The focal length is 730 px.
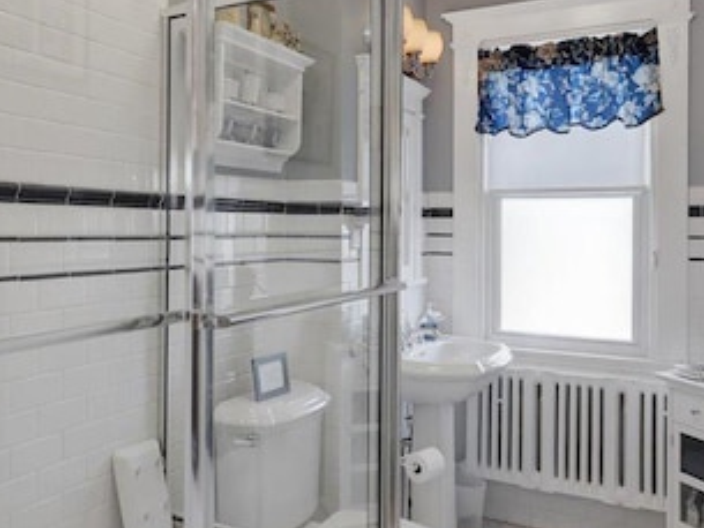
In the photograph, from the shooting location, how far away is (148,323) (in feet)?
4.48

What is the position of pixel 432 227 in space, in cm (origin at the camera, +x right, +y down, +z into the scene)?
(39, -18, 368)

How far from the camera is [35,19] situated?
1.70m

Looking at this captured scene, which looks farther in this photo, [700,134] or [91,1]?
[700,134]

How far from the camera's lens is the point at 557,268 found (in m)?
3.54

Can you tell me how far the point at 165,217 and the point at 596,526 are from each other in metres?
2.50

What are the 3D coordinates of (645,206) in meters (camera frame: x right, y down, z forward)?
(1.30, -0.26, 3.36)

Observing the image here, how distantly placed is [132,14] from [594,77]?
2.19 meters

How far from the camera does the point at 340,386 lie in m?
1.90

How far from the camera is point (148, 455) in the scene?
6.57 feet

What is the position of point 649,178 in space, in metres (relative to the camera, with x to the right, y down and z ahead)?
(1.31, -0.38, 3.34)

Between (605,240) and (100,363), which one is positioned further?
(605,240)

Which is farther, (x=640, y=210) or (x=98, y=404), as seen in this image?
(x=640, y=210)

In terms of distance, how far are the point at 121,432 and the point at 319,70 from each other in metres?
1.11

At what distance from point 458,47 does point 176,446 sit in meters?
2.45

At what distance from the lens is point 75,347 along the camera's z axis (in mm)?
1853

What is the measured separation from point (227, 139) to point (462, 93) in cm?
238

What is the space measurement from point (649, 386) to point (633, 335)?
0.84 feet

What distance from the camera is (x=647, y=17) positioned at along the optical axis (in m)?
3.25

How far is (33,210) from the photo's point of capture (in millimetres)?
1715

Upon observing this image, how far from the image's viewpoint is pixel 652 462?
10.4 feet
